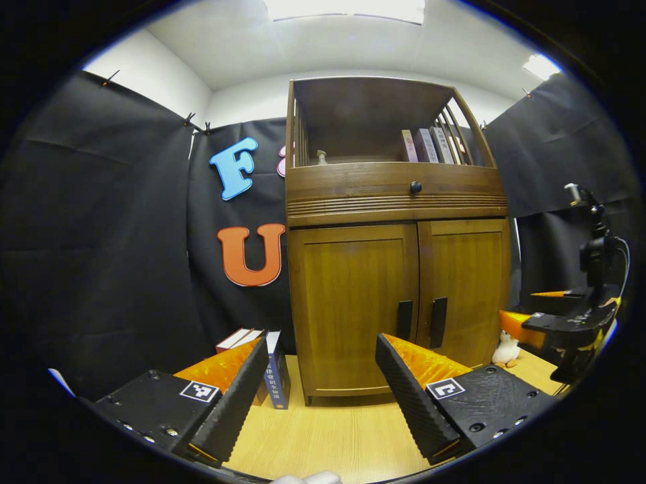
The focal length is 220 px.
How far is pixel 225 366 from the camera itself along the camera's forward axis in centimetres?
9.6

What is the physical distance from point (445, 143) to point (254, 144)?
2.755ft

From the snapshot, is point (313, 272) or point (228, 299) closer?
point (313, 272)

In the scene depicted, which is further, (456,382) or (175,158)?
(175,158)

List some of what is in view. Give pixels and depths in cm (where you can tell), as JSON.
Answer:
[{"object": "cabinet", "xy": [399, 269], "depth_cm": 41.2}, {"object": "shelf books", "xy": [428, 145], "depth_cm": 59.9}, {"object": "desk", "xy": [328, 437]}, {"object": "small plush toy", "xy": [508, 350]}]

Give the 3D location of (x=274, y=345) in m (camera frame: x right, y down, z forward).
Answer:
(-0.119, 0.285, 0.459)

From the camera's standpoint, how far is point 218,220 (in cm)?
88.5

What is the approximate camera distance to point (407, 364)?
97mm

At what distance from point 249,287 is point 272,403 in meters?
0.56

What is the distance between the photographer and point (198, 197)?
0.86 meters

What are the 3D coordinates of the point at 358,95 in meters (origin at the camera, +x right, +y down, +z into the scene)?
(0.117, -0.556, 0.556)

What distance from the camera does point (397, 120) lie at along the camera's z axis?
0.68 metres

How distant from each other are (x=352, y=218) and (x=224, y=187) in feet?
2.44

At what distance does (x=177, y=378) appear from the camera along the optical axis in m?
0.07

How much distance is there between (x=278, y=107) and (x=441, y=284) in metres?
1.47

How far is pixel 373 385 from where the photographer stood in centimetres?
40.8

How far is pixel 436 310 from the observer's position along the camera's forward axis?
1.266 ft

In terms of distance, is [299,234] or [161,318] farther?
[161,318]
